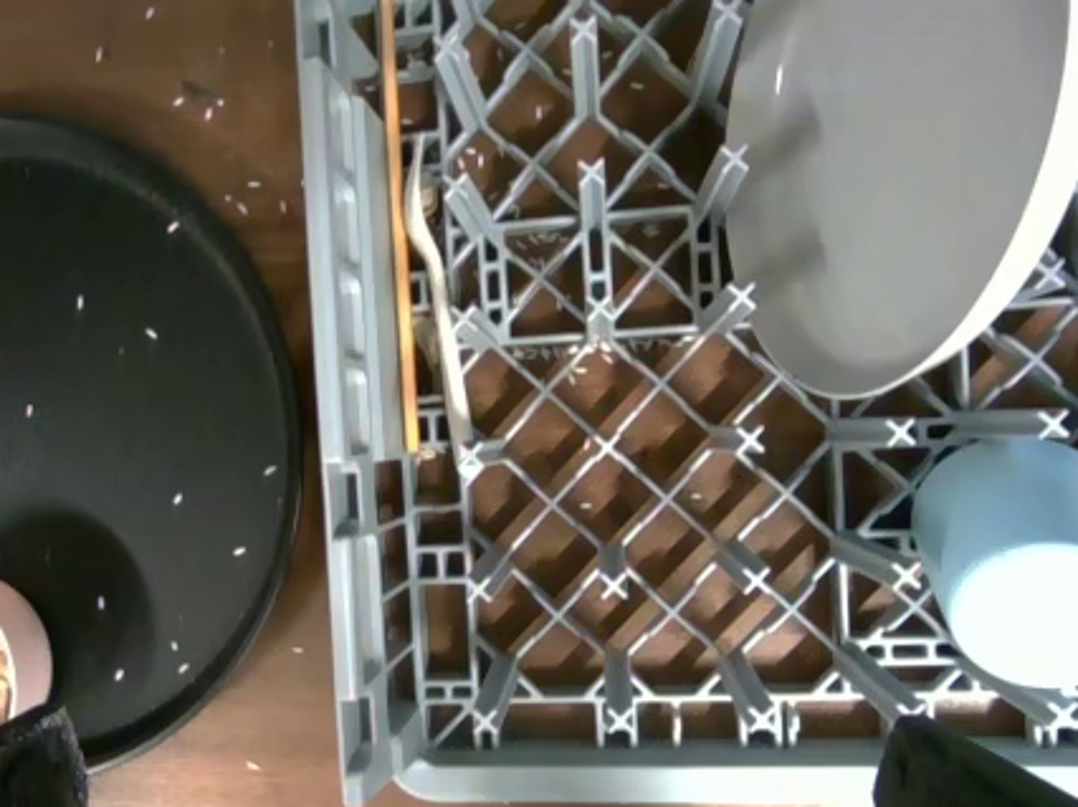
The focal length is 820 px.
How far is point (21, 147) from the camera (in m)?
0.448
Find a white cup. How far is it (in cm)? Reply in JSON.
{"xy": [1023, 540], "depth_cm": 28.5}
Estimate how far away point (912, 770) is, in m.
0.087
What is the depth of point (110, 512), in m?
0.451
